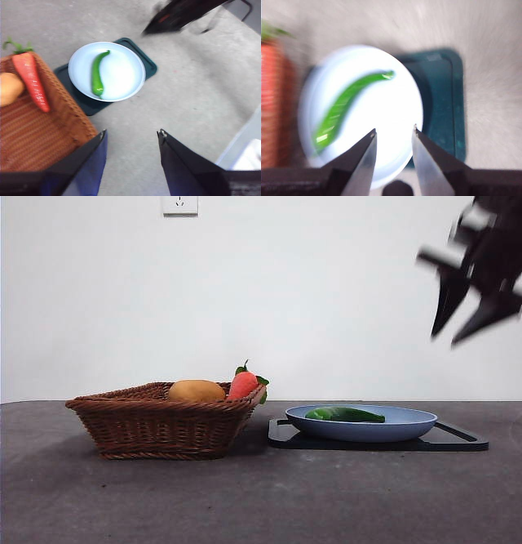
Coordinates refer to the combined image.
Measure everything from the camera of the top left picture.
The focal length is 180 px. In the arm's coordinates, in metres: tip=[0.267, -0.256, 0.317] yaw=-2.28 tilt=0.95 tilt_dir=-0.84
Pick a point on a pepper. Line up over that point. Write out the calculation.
Pepper: at (96, 73)
Where the gripper would land: (109, 190)
Offset right in the image ≈ -0.053 m
Offset up in the image ≈ 0.269 m
Image right, in the arm's axes = (cos(yaw), sin(yaw)) = (cos(-2.28), sin(-2.28)) = (-0.651, -0.759)
Image up, in the arm's axes = (-sin(yaw), cos(yaw)) = (0.759, -0.651)
Move = offset right × image right + offset up × image up = -0.053 × (-0.651, -0.759) + 0.269 × (0.759, -0.651) = (0.239, -0.135) m
Goal = tip + move = (0.267, -0.256) + (0.239, -0.135) = (0.506, -0.391) m
Distance to move = √(0.239² + (-0.135)²) = 0.274 m
Lined up before the move (within 0.02 m)? 0.274 ≥ 0.02, so no
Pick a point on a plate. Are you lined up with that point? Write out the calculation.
Plate: at (122, 77)
Where the gripper would land: (109, 190)
Offset right in the image ≈ 0.016 m
Offset up in the image ≈ 0.281 m
Image right, in the arm's axes = (cos(yaw), sin(yaw)) = (cos(-2.28), sin(-2.28)) = (-0.651, -0.759)
Image up, in the arm's axes = (-sin(yaw), cos(yaw)) = (0.759, -0.651)
Move = offset right × image right + offset up × image up = 0.016 × (-0.651, -0.759) + 0.281 × (0.759, -0.651) = (0.203, -0.195) m
Goal = tip + move = (0.267, -0.256) + (0.203, -0.195) = (0.470, -0.451) m
Distance to move = √(0.203² + (-0.195)²) = 0.281 m
Lined up (within 0.02 m)? 0.281 ≥ 0.02, so no
